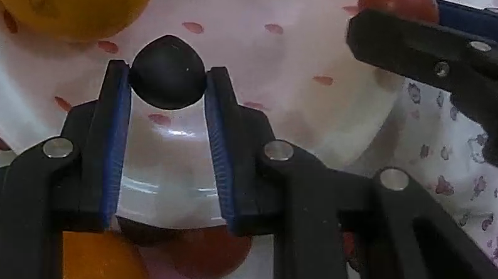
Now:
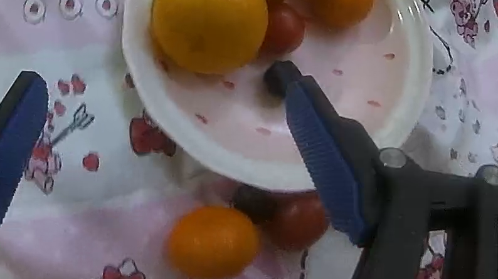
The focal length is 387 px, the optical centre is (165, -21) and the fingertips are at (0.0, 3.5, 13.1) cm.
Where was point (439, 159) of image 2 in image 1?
[408, 156]
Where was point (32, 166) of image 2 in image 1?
out of view
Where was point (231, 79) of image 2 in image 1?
[114, 40]
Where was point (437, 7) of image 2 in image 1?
out of view
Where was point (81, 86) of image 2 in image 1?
out of view
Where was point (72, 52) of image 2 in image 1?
out of view
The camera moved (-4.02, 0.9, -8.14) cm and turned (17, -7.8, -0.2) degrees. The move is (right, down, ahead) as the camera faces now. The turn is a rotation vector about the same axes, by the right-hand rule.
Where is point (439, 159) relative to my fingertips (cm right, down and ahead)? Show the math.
In image 1: (408, 156)
Lens distortion: significant, but it mostly cancels in the depth
Without the rotation = (408, 156) rotated by (-17, 7.8, 0.2) degrees = (560, 360)
Parallax in y = 360 − 159 = 201 px
Pixels from centre = 360 − (-21) = 381 px
Depth = (focal length × move down − pixels from centre × move ahead) / parallax = (387 × 0.9 − 381 × (-8.14)) / 201 = (348.3 − (-3101.34)) / 201 = 3449.64 / 201 = 17.2 cm
Right of the camera ≈ 16.7 cm
Down from the camera ≈ 11.0 cm
From the fingertips = (right, down, depth) − fingertips = (16.7, 11.0, 17.2) − (0.0, 3.5, 13.1) = (16.7, 7.5, 4.1) cm
Between the fingers? no
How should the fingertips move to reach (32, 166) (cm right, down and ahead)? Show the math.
In image 1: out of view, so can't triangulate
Depth by eye ≈ 17.8 cm
Right of the camera ≈ -7.0 cm
Down from the camera ≈ 9.9 cm
From the fingertips = (right, down, depth) − fingertips = (-7.0, 9.9, 17.8) − (0.0, 3.5, 13.1) = (-7.0, 6.4, 4.7) cm
Between the fingers? no
